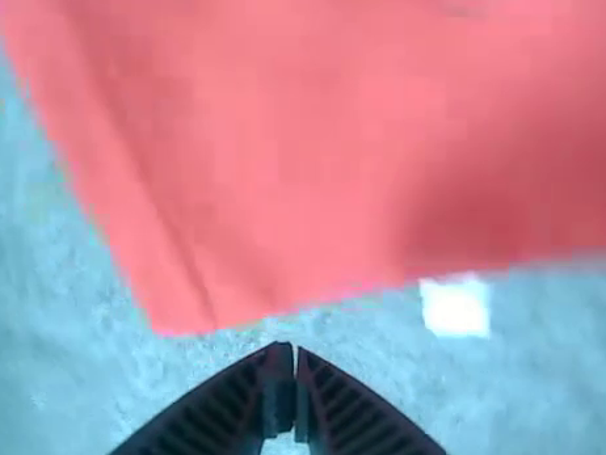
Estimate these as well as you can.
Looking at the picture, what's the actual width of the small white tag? about 2.2 centimetres
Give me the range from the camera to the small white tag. about 18.9 centimetres
